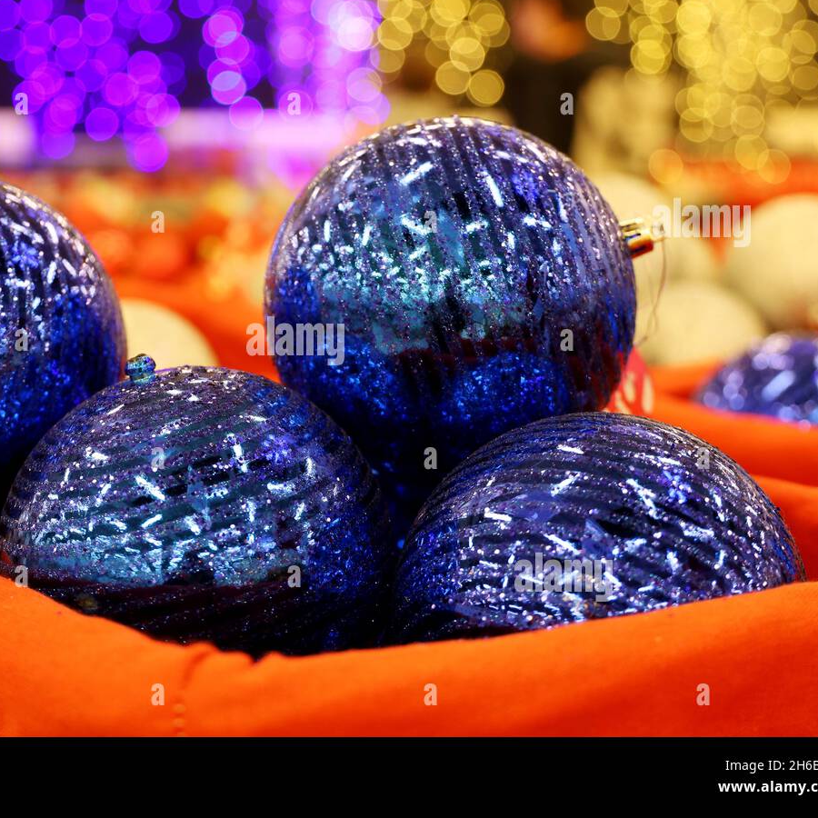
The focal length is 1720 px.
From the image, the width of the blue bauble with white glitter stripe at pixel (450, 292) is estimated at 15 centimetres.
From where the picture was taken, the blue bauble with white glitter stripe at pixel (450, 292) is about 69 centimetres away.
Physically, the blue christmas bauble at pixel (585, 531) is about 14 centimetres in length.
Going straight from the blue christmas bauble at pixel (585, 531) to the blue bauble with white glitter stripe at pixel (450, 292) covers 13 centimetres.
